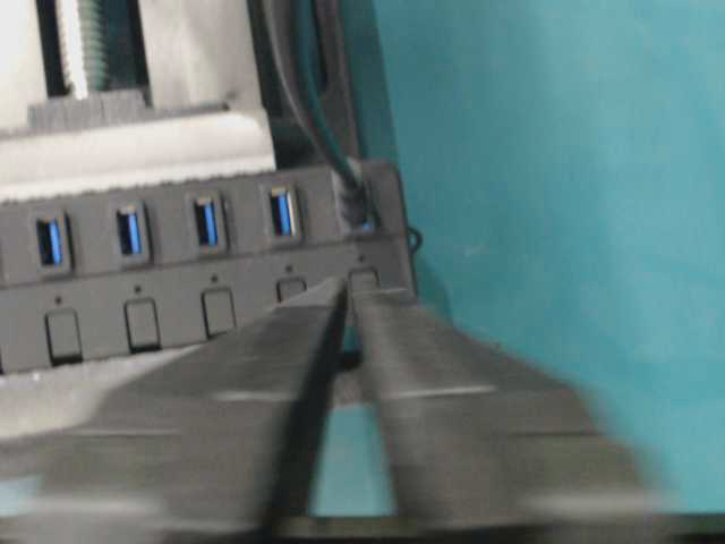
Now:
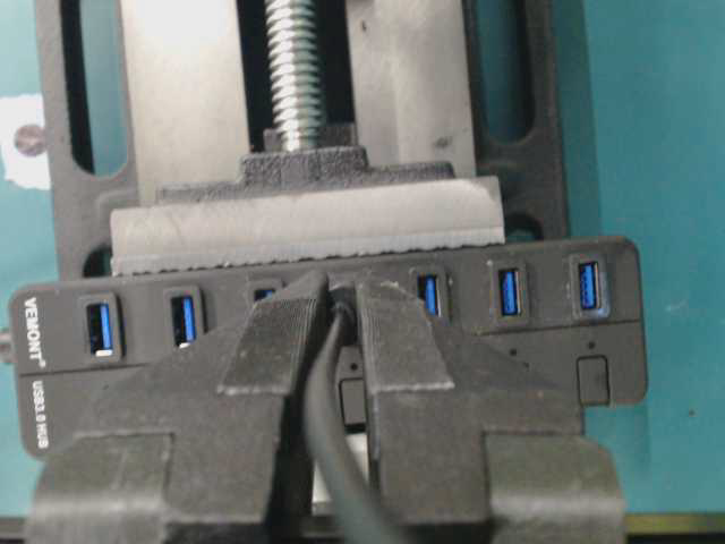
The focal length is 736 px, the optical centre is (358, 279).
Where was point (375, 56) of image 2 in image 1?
[164, 20]
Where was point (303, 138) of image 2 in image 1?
[90, 88]
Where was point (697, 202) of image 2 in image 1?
[486, 153]
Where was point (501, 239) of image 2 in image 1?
[272, 166]
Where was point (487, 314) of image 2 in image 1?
[262, 235]
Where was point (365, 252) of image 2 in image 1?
[145, 184]
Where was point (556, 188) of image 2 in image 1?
[351, 142]
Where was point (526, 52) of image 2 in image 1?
[318, 23]
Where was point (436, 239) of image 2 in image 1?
[211, 168]
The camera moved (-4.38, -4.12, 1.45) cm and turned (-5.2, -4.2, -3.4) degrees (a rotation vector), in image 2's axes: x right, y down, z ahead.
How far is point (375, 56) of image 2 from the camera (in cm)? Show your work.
In image 1: (164, 20)
Lens distortion: small
Without the rotation = (164, 20) rotated by (5.2, 4.2, 3.4) degrees = (232, -63)
Parallax in x = 232 - 375 = -143 px
Pixels from centre = 232 - 358 = -126 px
Depth = (focal length * move right - pixels from centre * move ahead) / parallax = (736 * (-4.38) - (-126) * 1.45) / (-143) = (-3223.68 - (-182.7)) / (-143) = -3040.98 / (-143) = 21.3 cm
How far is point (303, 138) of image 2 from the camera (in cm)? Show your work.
In image 1: (90, 88)
Lens distortion: small
Without the rotation = (90, 88) rotated by (5.2, 4.2, 3.4) degrees = (157, 6)
Parallax in x = 157 - 303 = -146 px
Pixels from centre = 157 - 358 = -201 px
Depth = (focal length * move right - pixels from centre * move ahead) / parallax = (736 * (-4.38) - (-201) * 1.45) / (-146) = (-3223.68 - (-291.45)) / (-146) = -2932.23 / (-146) = 20.1 cm
